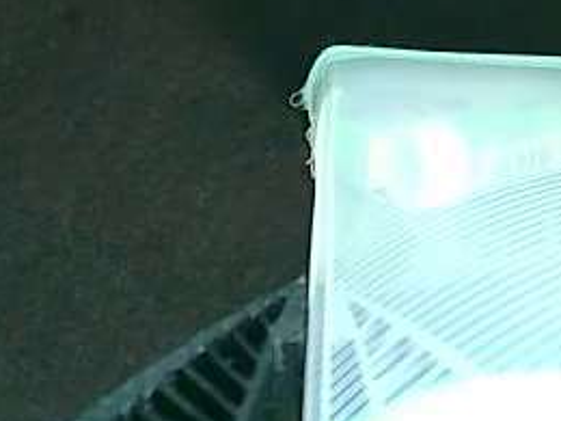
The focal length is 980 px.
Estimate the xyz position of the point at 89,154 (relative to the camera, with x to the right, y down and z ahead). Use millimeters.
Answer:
(-40, -12, 210)

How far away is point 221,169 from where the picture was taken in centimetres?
21.0

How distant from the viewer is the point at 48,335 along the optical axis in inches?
8.73

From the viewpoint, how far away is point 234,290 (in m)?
0.218

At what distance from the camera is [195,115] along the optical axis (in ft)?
0.679

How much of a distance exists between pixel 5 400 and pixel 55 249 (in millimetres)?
37

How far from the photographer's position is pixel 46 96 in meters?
0.206

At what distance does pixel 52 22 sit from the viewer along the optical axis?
20.2cm

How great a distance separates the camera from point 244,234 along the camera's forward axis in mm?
214

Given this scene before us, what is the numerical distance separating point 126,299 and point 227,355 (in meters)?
0.094

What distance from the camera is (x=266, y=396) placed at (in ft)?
0.397

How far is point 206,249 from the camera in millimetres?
215

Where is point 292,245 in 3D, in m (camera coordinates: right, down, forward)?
(0.003, 0.007, 0.215)

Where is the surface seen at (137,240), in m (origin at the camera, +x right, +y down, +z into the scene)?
(-0.030, 0.006, 0.215)
